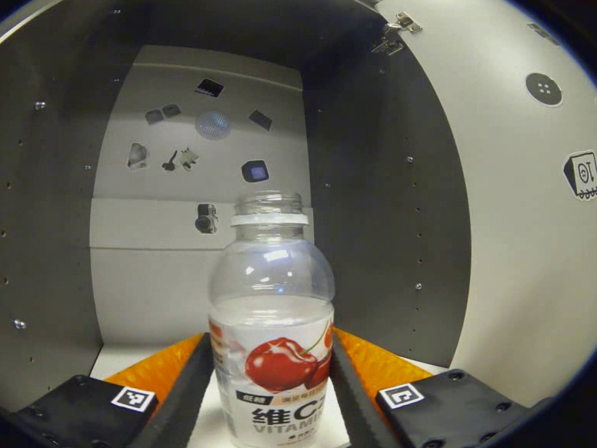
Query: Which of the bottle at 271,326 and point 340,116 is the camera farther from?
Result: Point 340,116.
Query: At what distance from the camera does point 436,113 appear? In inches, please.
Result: 8.4 inches.
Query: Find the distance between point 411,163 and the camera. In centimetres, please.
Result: 25.7 centimetres.
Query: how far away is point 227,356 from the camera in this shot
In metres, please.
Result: 0.096 metres.
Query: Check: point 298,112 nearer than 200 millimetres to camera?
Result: No.
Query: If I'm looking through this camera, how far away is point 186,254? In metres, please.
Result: 0.307 metres.
